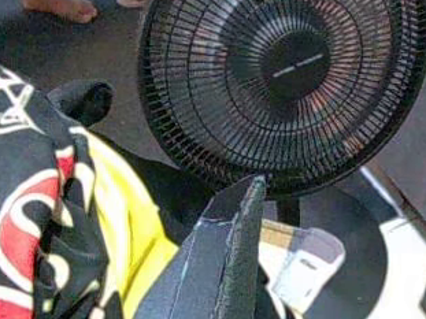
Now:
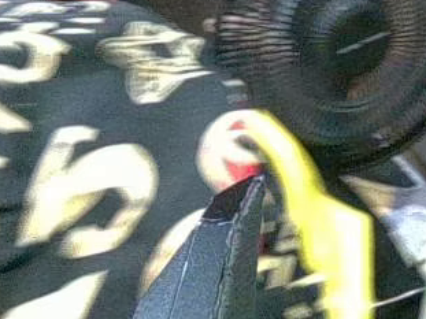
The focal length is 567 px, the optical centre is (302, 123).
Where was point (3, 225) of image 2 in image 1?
out of view
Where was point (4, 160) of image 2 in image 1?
out of view
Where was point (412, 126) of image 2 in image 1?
[361, 148]
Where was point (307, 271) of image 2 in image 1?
out of view
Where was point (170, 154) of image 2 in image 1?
out of view
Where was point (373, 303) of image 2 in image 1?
out of view
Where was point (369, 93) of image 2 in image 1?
[311, 116]
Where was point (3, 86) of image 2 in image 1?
out of view
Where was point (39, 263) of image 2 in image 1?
out of view
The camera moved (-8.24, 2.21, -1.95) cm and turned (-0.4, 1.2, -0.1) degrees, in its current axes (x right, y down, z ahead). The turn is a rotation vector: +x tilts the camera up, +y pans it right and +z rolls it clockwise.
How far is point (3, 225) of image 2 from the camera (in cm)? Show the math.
Same point in image 1: out of view, so can't triangulate
Depth by eye ≈ 19.6 cm
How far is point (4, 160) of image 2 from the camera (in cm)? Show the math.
Same point in image 1: out of view, so can't triangulate
Depth by eye ≈ 20.6 cm
